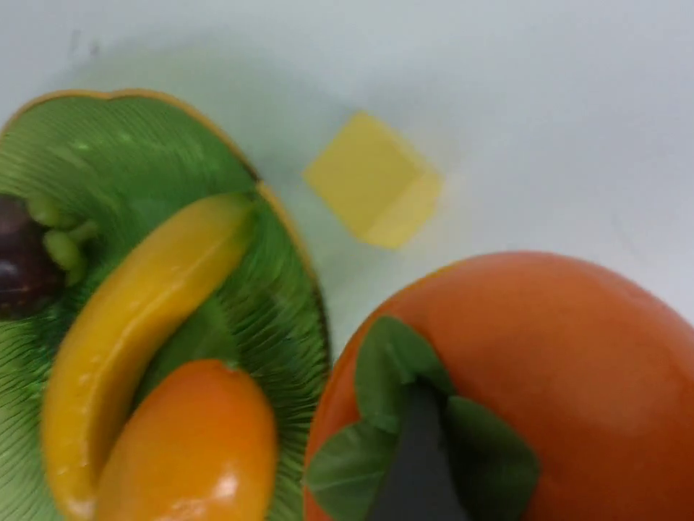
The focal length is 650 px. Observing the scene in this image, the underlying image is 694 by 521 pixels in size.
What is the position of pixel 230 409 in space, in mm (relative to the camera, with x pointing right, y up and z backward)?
(-44, -56, -245)

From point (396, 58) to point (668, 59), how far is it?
0.101 m

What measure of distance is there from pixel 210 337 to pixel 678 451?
242mm

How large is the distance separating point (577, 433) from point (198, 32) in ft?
0.950

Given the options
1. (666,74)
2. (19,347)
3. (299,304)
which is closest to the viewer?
(666,74)

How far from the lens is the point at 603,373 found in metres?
0.093

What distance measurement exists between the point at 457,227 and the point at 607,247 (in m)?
0.055

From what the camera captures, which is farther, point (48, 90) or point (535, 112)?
point (48, 90)

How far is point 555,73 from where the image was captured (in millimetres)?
241

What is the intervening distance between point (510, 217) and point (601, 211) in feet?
0.103

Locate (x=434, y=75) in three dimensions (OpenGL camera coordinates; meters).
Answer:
(0.035, 0.073, -0.263)

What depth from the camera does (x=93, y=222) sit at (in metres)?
0.336

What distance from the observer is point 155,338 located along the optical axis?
29.2 centimetres

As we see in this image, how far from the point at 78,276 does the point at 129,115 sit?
0.284 ft

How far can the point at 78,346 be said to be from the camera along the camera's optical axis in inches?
11.25

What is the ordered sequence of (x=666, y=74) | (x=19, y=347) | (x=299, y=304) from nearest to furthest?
(x=666, y=74) < (x=299, y=304) < (x=19, y=347)

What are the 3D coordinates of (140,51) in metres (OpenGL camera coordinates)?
(-0.107, 0.109, -0.342)

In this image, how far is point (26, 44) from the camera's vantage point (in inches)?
15.20

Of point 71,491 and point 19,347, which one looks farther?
point 19,347

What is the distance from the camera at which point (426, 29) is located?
0.874 ft

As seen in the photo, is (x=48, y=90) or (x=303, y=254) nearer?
(x=303, y=254)

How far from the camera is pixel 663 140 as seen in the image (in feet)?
0.731

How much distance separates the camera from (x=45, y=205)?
31.2cm
